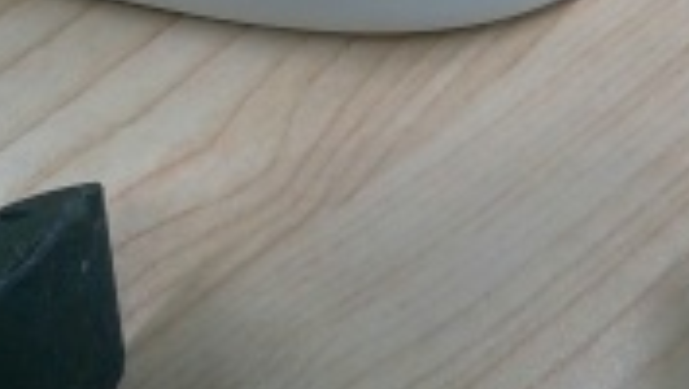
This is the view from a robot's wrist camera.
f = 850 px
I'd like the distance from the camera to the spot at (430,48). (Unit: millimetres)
125 mm
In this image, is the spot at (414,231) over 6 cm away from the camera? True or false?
true
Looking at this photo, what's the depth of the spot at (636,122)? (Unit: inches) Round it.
5 in
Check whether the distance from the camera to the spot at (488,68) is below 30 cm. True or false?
true
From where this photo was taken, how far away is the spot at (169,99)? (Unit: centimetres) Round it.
12 cm
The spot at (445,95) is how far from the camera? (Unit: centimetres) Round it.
12 cm
